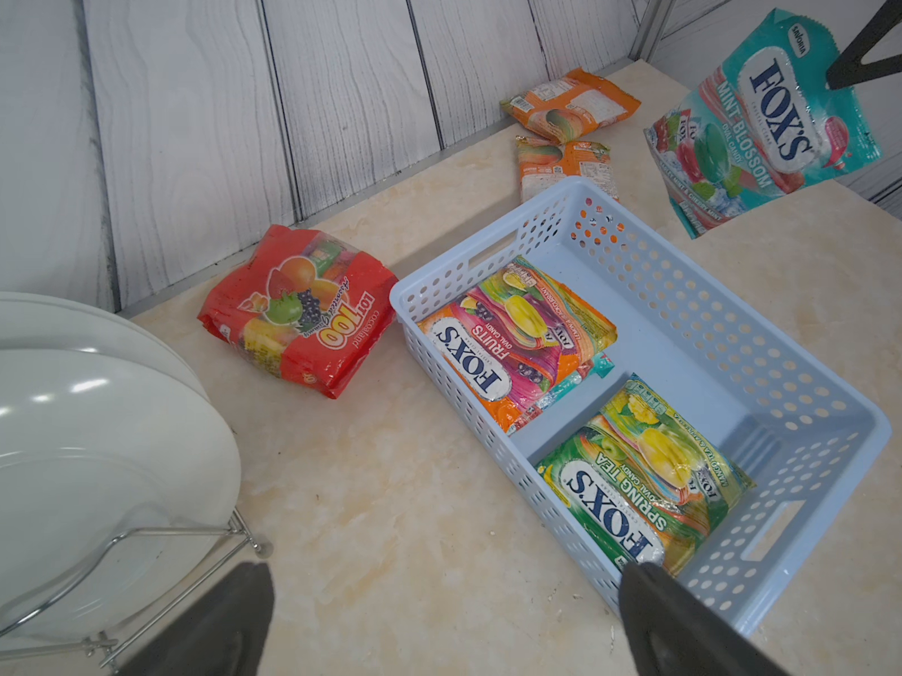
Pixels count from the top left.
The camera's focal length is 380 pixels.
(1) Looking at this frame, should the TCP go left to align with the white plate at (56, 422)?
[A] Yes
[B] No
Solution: A
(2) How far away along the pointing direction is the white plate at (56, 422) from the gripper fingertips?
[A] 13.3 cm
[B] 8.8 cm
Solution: B
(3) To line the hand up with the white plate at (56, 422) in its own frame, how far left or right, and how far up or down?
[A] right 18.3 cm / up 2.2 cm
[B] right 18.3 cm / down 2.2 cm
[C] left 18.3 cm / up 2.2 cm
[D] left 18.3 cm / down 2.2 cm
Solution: D
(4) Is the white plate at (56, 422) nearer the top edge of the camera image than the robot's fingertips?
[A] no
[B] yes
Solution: B
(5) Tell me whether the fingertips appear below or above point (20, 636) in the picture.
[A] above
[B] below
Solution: A
